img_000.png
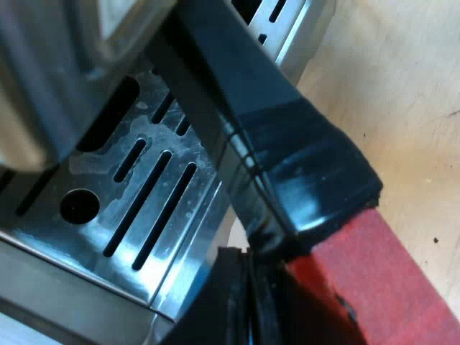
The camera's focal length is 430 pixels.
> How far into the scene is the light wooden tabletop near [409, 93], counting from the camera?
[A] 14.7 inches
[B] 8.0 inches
A
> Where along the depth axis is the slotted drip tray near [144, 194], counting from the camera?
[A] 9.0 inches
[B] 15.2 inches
A
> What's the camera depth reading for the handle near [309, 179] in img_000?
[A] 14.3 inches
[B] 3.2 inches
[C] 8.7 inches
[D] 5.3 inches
B
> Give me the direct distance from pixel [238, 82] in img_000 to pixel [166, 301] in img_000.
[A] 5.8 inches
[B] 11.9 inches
A
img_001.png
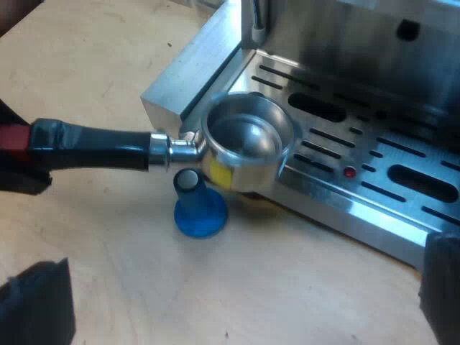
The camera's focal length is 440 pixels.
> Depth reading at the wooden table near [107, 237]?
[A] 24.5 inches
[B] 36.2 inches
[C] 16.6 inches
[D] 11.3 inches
C
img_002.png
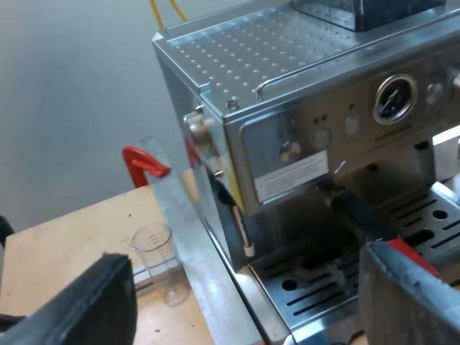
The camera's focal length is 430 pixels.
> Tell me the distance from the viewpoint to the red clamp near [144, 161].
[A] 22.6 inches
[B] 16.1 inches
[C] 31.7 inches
C
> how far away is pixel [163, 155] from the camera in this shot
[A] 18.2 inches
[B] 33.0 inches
B
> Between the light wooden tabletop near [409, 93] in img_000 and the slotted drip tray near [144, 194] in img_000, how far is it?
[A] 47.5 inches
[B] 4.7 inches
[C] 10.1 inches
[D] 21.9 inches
C
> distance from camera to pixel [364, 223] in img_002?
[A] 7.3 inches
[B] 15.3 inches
B
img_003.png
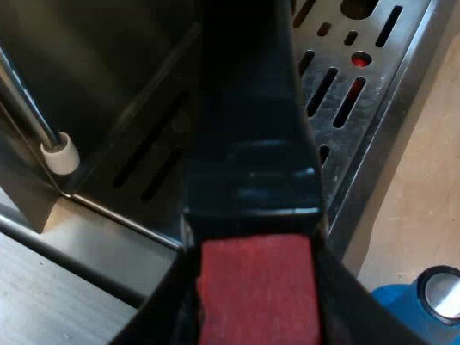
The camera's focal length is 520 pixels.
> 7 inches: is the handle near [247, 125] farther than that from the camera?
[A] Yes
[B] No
B
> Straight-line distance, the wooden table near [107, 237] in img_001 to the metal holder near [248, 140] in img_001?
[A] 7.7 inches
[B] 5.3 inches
A
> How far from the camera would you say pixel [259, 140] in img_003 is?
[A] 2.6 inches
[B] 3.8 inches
B
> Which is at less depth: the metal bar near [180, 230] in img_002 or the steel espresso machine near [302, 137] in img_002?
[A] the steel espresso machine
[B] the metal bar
A
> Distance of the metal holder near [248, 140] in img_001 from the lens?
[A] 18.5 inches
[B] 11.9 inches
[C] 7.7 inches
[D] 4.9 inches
B
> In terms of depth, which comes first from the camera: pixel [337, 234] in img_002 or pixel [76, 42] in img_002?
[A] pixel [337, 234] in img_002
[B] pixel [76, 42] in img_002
A
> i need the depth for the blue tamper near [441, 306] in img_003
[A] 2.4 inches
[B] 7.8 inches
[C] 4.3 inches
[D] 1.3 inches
B
